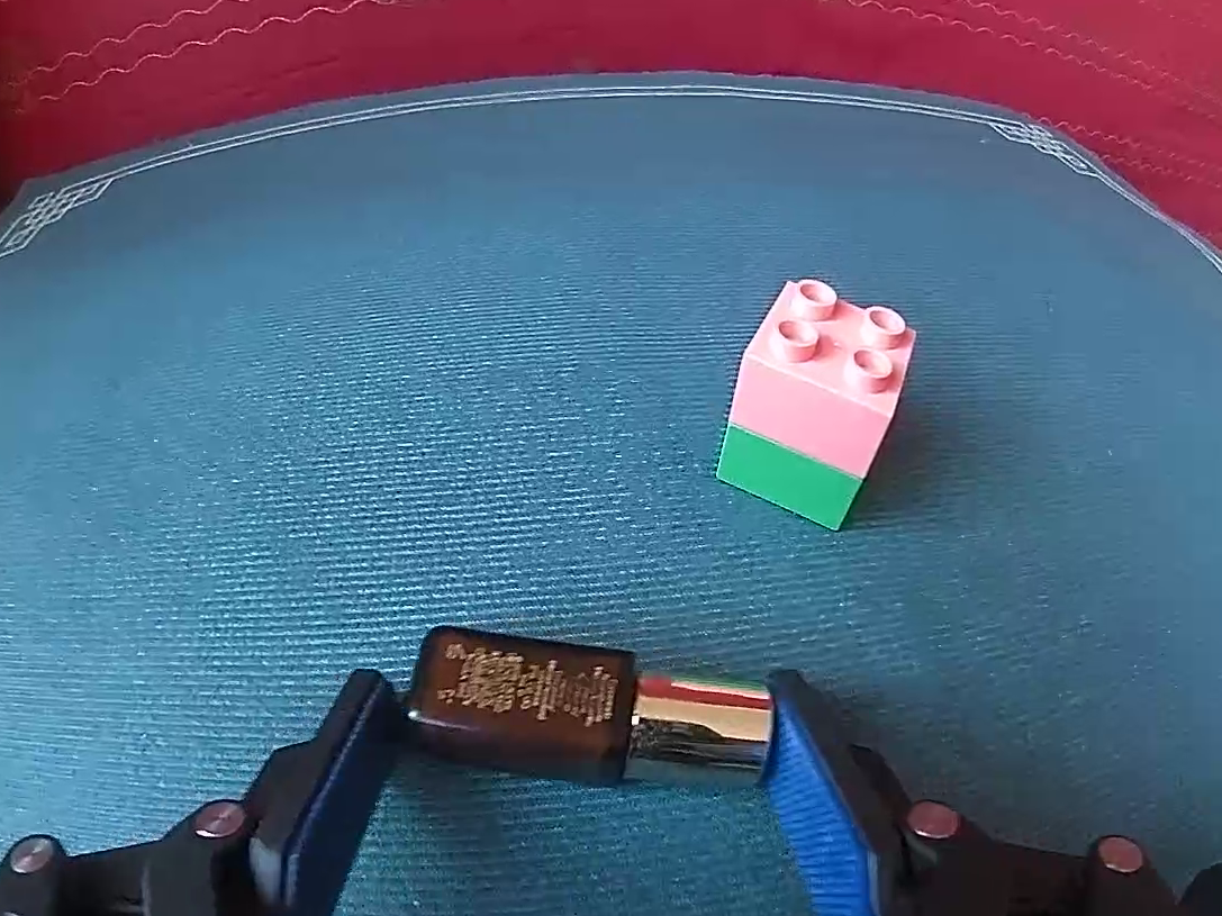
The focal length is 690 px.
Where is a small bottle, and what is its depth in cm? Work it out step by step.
Location: (553, 709)
Endpoints: (410, 689), (769, 740)
Span in pixels = √((769 − 410)² + (740 − 689)²) = 363 px
Physical span ≈ 5.8 cm
Depth = focal length × physical span ÷ span in pixels = 690 × 5.8 ÷ 363 = 11.0 cm
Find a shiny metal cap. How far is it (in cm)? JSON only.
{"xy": [703, 735], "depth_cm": 10.3}
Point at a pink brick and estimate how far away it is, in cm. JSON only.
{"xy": [821, 374], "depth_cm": 12.6}
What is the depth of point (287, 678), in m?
0.127
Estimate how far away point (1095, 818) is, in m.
0.100
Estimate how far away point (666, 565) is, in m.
0.144
